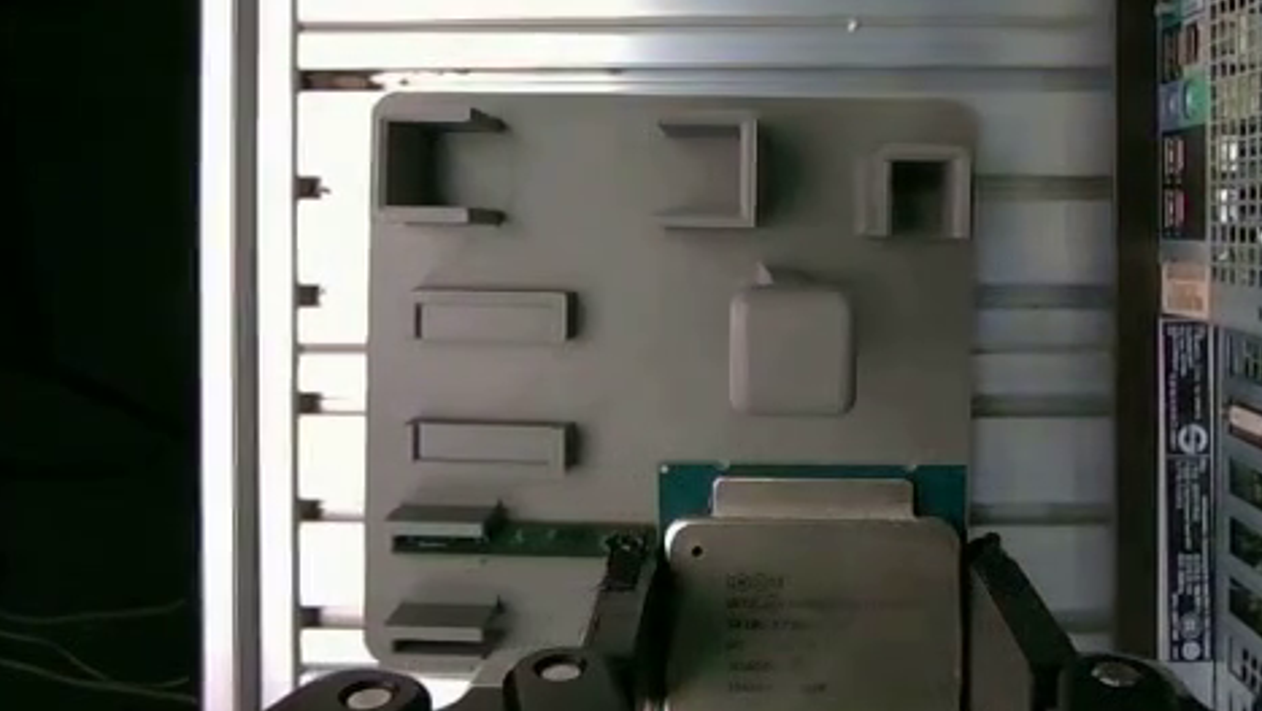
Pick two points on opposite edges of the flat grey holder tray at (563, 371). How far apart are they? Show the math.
Physical size ≈ 21.8 cm
Opposite edges: (367, 381), (973, 396)
Size in the image = √((973 - 367)² + (396 - 381)²) = 606 px
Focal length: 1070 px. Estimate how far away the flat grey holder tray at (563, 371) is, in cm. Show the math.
Distance from the camera = focal length × physical size / size in the image = 1070 × 21.8 / 606 = 38.5 cm
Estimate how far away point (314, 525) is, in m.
0.40
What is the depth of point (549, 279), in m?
0.39
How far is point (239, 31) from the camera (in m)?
0.40
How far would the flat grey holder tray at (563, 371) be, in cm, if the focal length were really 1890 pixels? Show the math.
Distance from the camera = focal length × physical size / size in the image = 1890 × 21.8 / 606 = 68.0 cm
